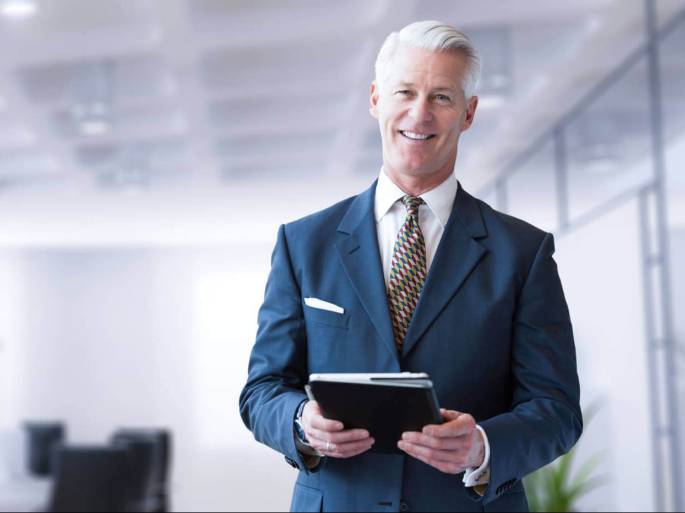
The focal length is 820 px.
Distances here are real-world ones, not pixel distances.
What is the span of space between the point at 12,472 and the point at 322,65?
425 cm

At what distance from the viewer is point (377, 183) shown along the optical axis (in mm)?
1326

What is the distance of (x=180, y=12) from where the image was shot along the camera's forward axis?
4258 millimetres

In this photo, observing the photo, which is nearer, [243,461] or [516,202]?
[516,202]

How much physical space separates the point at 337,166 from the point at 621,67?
398cm

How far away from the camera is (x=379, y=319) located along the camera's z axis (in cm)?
118

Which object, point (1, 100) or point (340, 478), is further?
point (1, 100)

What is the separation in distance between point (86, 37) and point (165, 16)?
2.06ft

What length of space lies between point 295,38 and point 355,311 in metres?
3.52

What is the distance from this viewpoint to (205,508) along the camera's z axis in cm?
1047

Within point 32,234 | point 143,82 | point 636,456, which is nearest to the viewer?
point 636,456

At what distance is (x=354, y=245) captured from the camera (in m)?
1.25

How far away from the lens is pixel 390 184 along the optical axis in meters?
1.30

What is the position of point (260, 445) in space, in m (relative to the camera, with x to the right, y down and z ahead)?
(-1.09, 2.52, 10.94)

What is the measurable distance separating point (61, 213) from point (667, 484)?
7.94 meters

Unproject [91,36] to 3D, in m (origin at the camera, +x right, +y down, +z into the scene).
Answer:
(-1.41, -1.24, 4.63)

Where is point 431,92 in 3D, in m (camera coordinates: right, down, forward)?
(0.13, -0.24, 1.22)

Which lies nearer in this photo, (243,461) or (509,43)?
(509,43)

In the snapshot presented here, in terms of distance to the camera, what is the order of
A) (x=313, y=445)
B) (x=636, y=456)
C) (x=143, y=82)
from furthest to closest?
(x=143, y=82) → (x=636, y=456) → (x=313, y=445)

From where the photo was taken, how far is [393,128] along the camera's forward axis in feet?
4.09

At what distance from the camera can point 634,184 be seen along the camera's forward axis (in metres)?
4.08

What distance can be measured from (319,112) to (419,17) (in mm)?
2181

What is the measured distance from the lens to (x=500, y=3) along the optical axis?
4133 millimetres
